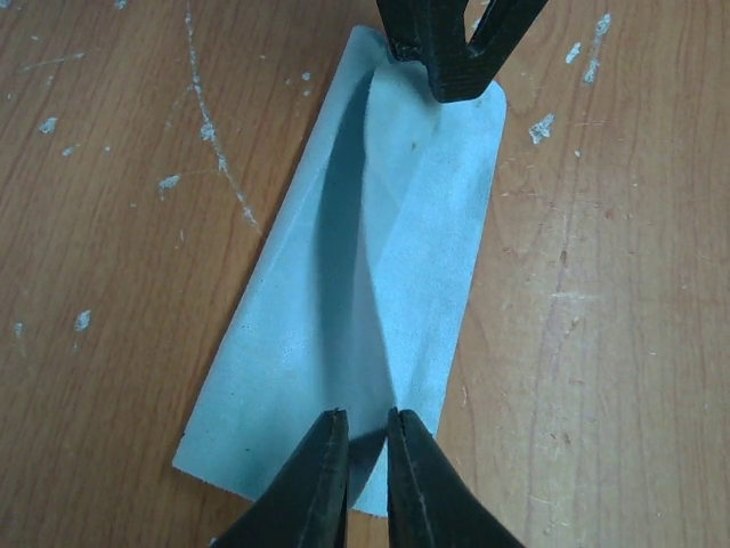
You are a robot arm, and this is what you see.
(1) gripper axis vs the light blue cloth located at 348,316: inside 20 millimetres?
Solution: yes
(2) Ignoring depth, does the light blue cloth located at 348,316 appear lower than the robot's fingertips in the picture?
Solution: no
